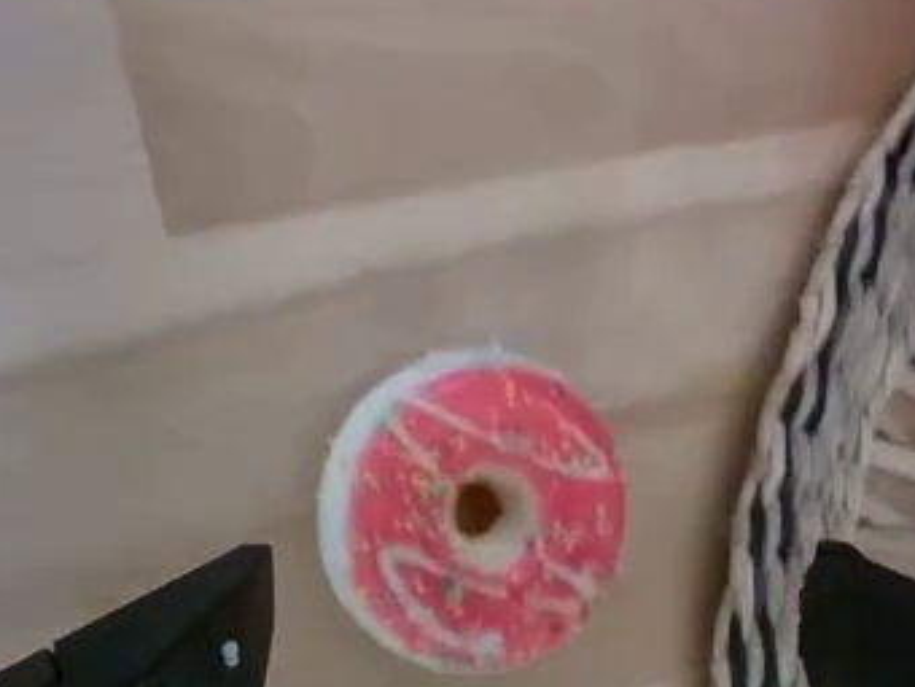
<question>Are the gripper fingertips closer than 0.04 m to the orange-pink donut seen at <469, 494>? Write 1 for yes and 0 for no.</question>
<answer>1</answer>
